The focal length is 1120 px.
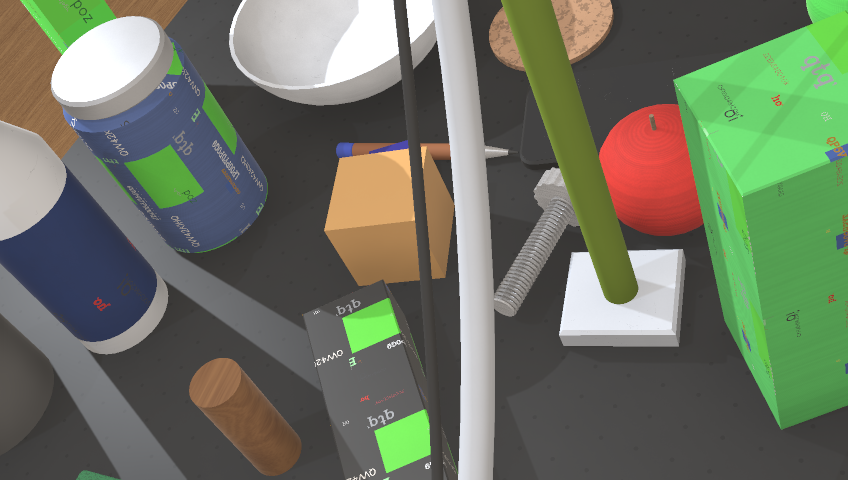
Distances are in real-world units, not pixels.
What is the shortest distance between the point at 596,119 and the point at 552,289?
0.123 metres

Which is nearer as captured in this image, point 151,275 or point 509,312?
point 509,312

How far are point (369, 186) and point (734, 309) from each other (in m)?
0.224

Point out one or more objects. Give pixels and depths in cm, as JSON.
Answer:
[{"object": "bolt", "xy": [537, 243], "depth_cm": 62.3}, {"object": "cube", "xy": [387, 217], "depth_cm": 63.1}]

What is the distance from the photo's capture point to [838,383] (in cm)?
51.8

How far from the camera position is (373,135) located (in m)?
0.760

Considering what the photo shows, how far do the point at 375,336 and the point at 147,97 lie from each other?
7.66 inches

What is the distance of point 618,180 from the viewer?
1.952 ft

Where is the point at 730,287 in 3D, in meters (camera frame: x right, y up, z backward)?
(0.143, -0.022, -0.519)

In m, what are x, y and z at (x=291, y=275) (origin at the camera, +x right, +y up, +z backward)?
(-0.084, -0.022, -0.705)

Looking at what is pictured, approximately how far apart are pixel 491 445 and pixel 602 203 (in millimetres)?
193

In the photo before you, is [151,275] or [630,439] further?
[151,275]

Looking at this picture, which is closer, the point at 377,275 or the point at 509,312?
the point at 509,312

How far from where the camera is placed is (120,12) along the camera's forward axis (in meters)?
2.593

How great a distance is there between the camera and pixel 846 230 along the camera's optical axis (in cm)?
43.4

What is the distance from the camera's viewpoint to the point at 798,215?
42.1 centimetres

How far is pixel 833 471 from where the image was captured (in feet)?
1.701

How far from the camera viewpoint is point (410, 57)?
1.073ft
